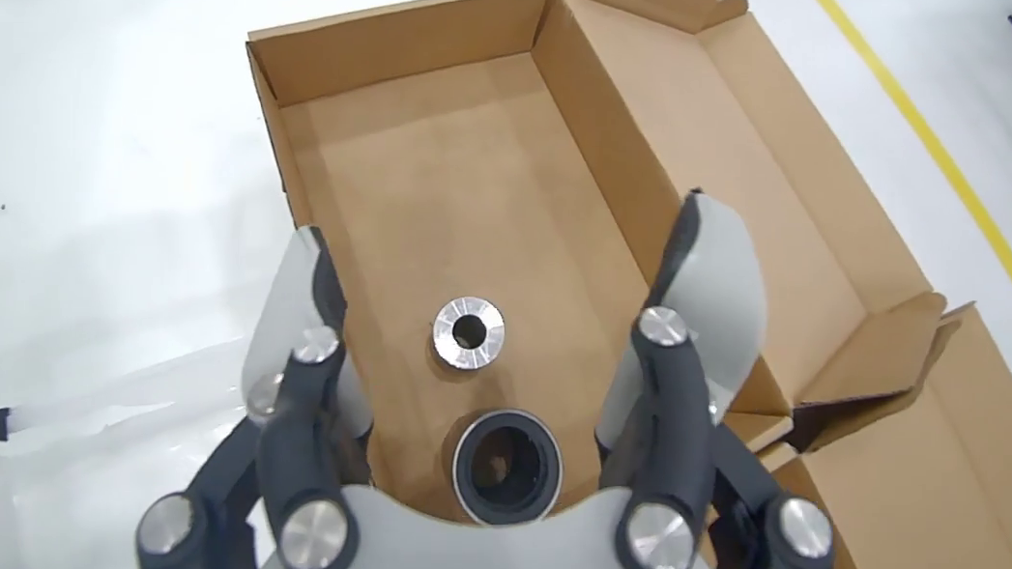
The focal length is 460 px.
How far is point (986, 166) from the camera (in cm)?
129.6
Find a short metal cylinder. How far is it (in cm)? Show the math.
Location: (470, 332)
Edge pixels: (432, 333), (504, 333)
Span in the image = 504 - 432 = 72 px
Physical span: about 3.9 cm
Depth = focal length * physical span / span in the image = 460 * 3.9 / 72 = 24.9 cm
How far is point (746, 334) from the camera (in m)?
0.09
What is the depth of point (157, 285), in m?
0.27
